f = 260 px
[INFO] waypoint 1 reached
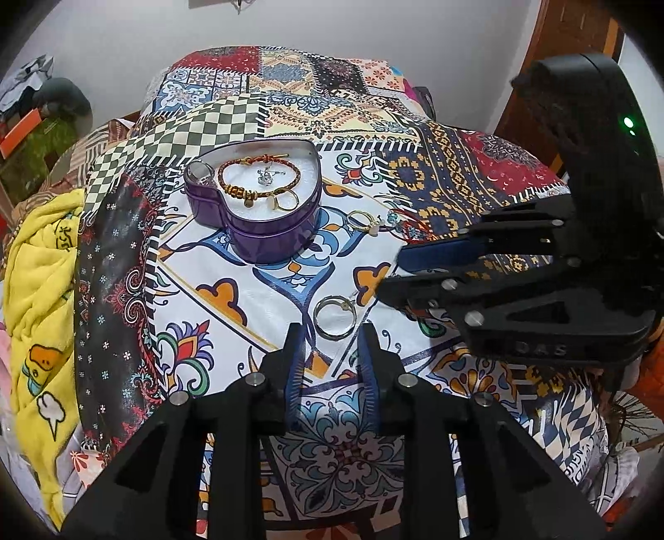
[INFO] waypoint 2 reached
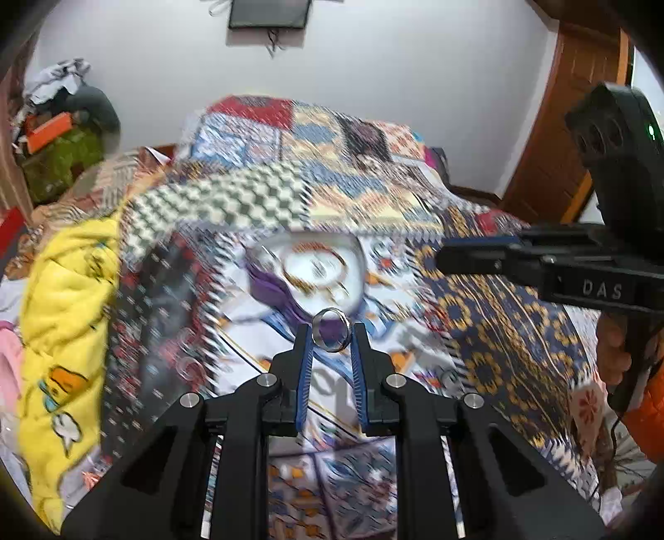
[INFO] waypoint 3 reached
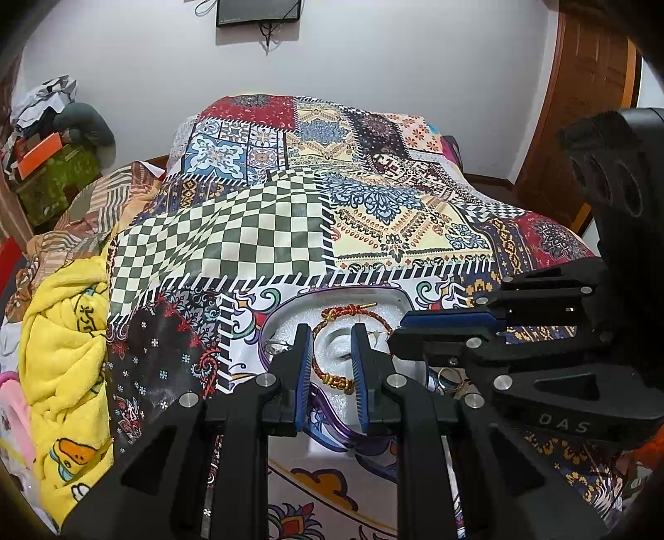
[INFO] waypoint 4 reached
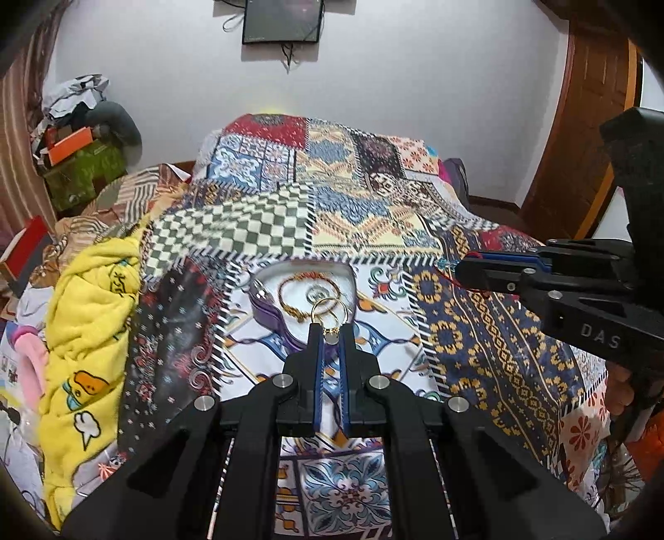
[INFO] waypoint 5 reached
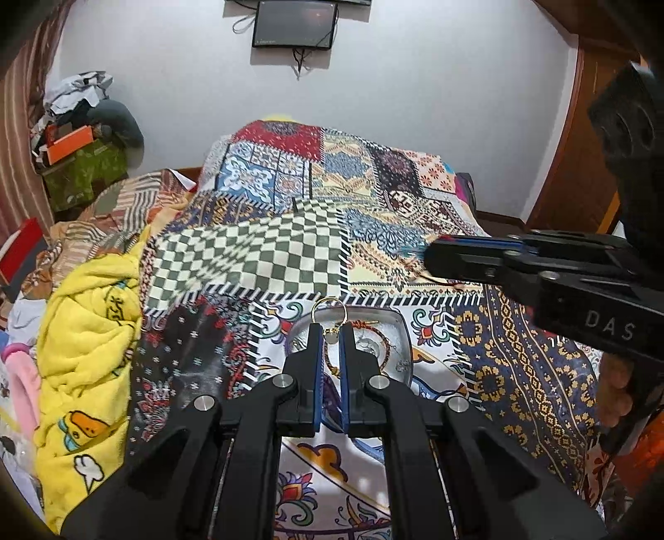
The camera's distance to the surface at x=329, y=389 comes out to 16.0 centimeters.
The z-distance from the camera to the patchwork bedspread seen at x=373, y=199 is 59.0 centimeters.
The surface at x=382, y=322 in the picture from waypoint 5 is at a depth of 21.6 centimeters.
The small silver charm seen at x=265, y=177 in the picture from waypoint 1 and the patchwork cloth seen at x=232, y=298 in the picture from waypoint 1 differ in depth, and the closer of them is the patchwork cloth.
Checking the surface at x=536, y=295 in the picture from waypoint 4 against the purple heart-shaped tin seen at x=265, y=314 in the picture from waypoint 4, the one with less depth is the surface at x=536, y=295 in the picture from waypoint 4.
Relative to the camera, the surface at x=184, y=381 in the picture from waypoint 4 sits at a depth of 18.8 centimeters.
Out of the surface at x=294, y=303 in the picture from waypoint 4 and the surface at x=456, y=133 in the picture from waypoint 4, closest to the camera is the surface at x=294, y=303 in the picture from waypoint 4.
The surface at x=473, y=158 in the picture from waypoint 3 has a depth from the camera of 163.8 centimeters.
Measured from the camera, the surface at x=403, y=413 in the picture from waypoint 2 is 6.4 centimeters away.
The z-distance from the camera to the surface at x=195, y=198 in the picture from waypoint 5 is 45.1 centimeters.
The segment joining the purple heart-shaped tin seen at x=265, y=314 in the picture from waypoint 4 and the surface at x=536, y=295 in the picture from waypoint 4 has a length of 19.9 centimeters.
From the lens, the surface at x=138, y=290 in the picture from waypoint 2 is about 21.2 centimeters away.
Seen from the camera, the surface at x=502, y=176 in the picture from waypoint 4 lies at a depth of 169.1 centimeters.
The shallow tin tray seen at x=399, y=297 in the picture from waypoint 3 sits 16.8 centimeters from the camera.
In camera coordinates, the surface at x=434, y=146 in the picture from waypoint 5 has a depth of 141.6 centimeters.
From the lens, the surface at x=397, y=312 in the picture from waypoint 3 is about 16.8 centimeters away.
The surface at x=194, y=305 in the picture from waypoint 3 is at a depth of 16.8 centimeters.
